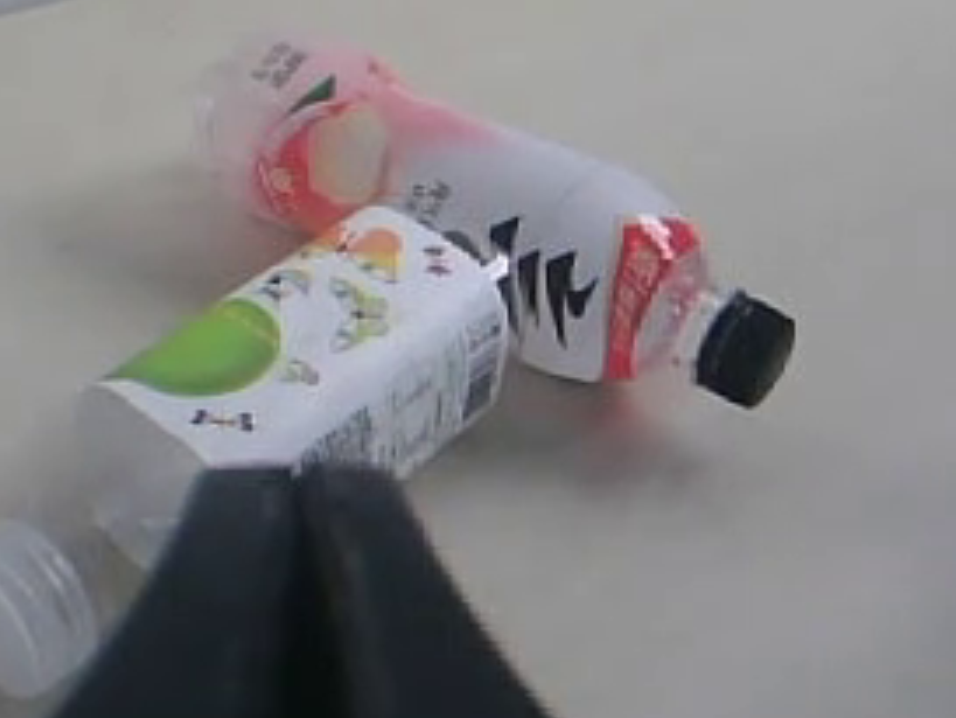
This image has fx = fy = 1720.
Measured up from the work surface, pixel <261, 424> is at 6.0 centimeters.
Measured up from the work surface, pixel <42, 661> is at 3.1 centimeters.
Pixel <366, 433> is 4.4 centimeters above the work surface.
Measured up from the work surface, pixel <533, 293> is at 4.3 centimeters.
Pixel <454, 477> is 0.0 centimeters above the work surface.
